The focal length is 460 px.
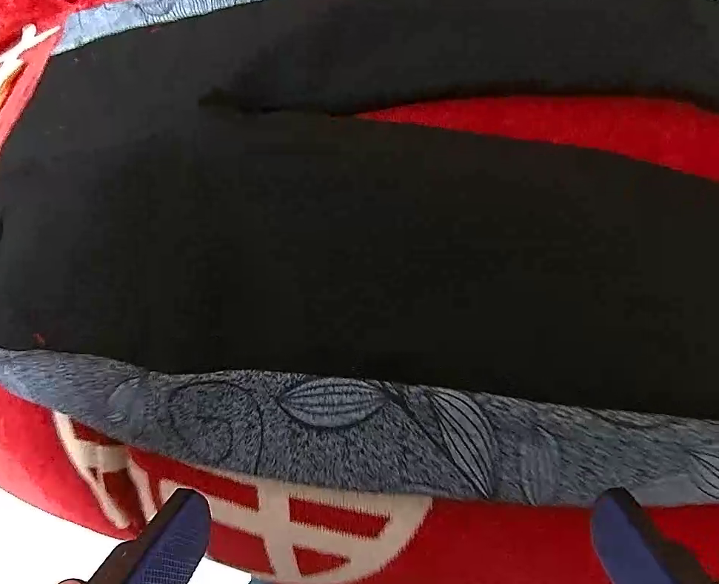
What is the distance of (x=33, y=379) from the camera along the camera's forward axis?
7.94 inches

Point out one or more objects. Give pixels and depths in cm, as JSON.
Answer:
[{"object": "red plush sofa cover", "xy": [560, 562], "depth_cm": 14.5}]

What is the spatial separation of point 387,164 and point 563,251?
7.6 centimetres

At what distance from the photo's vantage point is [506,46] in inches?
7.23

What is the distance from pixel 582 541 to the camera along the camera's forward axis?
143mm

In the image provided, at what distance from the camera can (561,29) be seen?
178mm

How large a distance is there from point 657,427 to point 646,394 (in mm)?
13

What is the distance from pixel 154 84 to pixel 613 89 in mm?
244

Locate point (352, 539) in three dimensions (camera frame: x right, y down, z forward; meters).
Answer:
(-0.004, 0.104, 0.172)

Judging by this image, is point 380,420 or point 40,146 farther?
point 40,146

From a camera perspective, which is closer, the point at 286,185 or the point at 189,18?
the point at 286,185

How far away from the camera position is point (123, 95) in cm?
23.4

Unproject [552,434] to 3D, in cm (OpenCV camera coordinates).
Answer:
(6.6, 4.8, 14.0)

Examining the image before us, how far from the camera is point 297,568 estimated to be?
0.189 metres

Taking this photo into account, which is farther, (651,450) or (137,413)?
(137,413)

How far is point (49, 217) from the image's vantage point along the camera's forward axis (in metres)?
0.211

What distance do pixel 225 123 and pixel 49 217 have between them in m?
0.115

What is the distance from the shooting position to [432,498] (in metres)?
0.160
